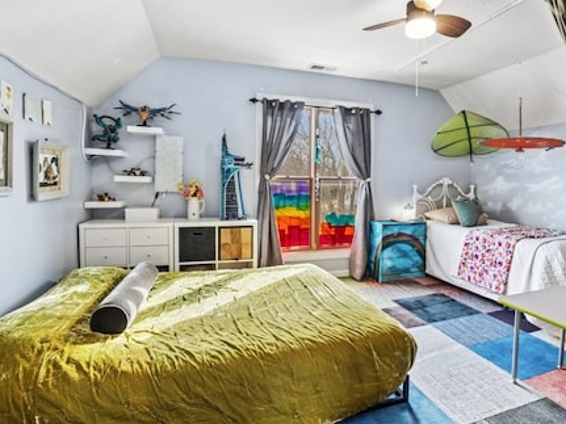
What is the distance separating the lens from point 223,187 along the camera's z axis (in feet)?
13.1

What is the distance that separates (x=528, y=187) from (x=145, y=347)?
460 centimetres

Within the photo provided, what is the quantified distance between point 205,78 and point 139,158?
1145 millimetres

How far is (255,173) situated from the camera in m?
4.27

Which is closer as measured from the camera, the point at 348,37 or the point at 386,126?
the point at 348,37

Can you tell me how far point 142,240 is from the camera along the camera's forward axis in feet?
11.7

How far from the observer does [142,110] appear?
3836 mm

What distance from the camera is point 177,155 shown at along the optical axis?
158 inches

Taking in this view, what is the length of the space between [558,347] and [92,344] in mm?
3115

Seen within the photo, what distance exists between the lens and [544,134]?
3.97 m

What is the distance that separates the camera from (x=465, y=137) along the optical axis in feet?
12.1

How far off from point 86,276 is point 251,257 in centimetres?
159

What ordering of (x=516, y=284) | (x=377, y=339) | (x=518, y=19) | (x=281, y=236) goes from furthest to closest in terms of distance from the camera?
(x=281, y=236), (x=516, y=284), (x=518, y=19), (x=377, y=339)

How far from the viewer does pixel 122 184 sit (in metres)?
3.97

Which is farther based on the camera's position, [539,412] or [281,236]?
[281,236]

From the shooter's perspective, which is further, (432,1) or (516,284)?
(516,284)

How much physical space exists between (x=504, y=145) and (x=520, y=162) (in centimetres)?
137

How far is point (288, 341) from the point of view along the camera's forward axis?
5.66 feet

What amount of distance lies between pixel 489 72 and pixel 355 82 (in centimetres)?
164

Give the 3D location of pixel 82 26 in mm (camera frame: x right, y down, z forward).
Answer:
(-1270, -1205, 2407)

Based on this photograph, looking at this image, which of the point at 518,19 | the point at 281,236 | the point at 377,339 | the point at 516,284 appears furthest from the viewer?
the point at 281,236

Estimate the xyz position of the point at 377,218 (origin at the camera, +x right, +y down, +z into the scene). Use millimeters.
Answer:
(1326, 82, 4671)

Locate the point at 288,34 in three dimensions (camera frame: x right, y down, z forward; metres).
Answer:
(0.07, -1.65, 3.18)
